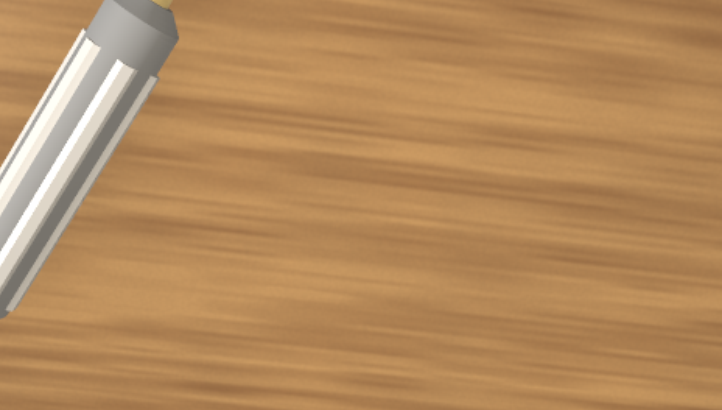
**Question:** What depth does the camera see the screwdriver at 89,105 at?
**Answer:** about 4.4 inches

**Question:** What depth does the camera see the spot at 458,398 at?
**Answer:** about 5.8 inches

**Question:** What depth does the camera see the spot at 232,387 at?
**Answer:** about 5.6 inches

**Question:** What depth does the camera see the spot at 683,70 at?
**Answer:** about 5.3 inches

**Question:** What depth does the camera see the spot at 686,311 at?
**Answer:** about 5.8 inches

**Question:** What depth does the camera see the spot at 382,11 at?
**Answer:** about 5.0 inches

